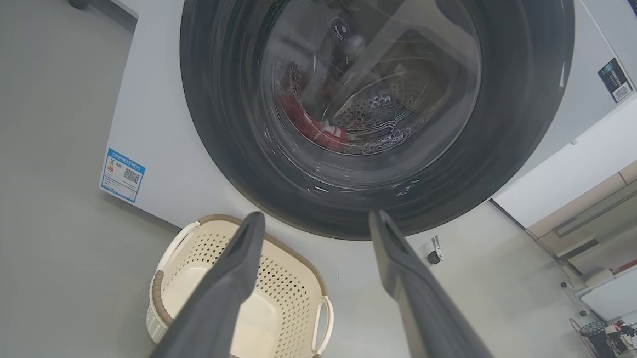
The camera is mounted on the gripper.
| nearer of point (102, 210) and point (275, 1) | point (275, 1) |
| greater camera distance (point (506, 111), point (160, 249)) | point (160, 249) |
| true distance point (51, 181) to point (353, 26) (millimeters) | 632 |
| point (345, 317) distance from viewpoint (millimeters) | 599 |
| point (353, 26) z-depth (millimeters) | 341 |
